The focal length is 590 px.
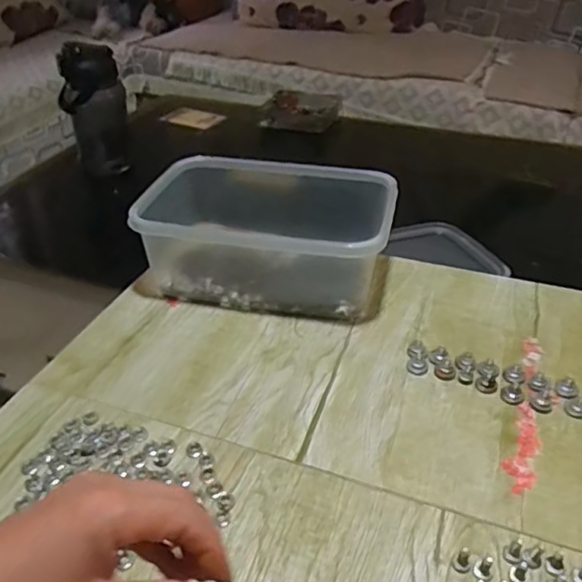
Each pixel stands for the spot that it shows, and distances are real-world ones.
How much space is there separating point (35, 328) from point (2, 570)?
935 millimetres

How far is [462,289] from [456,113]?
106.4cm

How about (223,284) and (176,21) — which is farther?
(176,21)

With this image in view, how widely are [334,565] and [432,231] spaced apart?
1.954ft

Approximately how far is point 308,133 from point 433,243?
0.482 m

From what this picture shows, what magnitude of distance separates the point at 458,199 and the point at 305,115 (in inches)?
56.98

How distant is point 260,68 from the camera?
1.709m

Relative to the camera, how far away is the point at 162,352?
1.727 feet

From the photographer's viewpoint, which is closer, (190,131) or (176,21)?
(190,131)

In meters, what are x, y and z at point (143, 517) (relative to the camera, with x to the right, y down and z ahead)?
(-0.065, 0.100, 0.261)

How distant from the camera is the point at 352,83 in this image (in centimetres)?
162.7

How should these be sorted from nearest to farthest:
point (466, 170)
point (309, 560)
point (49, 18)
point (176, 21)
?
point (309, 560) < point (49, 18) < point (176, 21) < point (466, 170)

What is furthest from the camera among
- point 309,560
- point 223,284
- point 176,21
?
point 176,21

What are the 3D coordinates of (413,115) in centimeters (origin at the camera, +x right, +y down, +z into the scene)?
(32.7, -46.9, 157.7)

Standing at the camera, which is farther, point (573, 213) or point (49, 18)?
point (573, 213)

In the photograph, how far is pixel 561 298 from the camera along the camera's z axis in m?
0.586

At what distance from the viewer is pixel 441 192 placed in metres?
2.489

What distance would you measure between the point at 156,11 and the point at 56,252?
52.30 inches

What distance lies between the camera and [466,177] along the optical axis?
2435 millimetres

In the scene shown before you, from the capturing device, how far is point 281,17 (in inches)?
78.99

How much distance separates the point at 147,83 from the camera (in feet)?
6.039

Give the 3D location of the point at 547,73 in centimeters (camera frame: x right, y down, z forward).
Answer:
(71.6, -60.8, 165.3)

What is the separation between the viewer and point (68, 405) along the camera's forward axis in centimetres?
47.4
